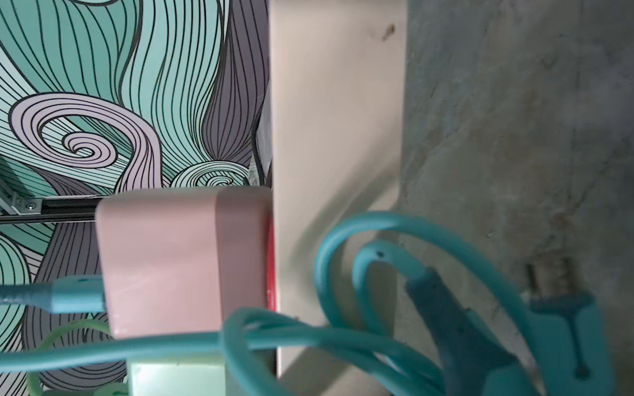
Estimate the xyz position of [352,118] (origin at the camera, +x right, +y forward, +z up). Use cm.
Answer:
(0.8, 7.0, 1.5)

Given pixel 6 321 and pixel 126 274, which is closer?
pixel 126 274

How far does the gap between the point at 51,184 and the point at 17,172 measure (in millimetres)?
49

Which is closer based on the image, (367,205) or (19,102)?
(367,205)

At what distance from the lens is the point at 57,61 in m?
0.407

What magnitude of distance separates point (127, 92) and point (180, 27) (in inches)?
4.94

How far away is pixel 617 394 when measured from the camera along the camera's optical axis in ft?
0.250

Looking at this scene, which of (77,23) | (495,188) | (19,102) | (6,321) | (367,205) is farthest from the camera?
(6,321)

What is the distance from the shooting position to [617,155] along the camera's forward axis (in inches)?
3.08

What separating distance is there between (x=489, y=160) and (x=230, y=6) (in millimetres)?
363

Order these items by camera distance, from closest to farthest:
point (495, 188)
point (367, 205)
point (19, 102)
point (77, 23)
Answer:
1. point (367, 205)
2. point (495, 188)
3. point (77, 23)
4. point (19, 102)

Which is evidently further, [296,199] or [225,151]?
[225,151]

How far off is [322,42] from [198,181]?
63.4 cm

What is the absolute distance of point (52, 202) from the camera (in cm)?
63.2

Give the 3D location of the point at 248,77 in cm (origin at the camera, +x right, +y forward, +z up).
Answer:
(-9.1, 46.4, 15.0)

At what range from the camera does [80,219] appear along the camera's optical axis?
65.0 cm

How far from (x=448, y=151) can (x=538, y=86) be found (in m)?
0.038

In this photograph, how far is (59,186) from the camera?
1.970ft

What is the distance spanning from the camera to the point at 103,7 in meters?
0.365

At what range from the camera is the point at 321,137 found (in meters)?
0.071

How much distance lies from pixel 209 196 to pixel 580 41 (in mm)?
104

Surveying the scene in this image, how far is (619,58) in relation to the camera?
7.8cm

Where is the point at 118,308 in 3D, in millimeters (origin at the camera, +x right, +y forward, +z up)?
(-55, 93, -29)
